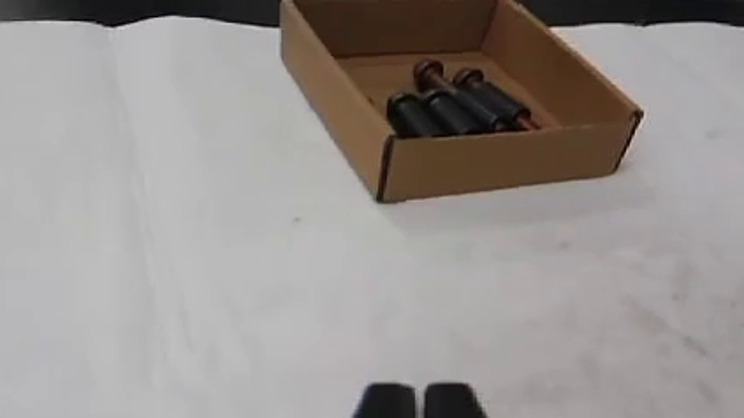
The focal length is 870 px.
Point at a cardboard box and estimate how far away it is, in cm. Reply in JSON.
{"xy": [354, 50], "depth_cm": 54.1}
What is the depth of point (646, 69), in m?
0.612
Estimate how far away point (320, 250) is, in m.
0.381
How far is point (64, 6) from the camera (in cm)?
52.7
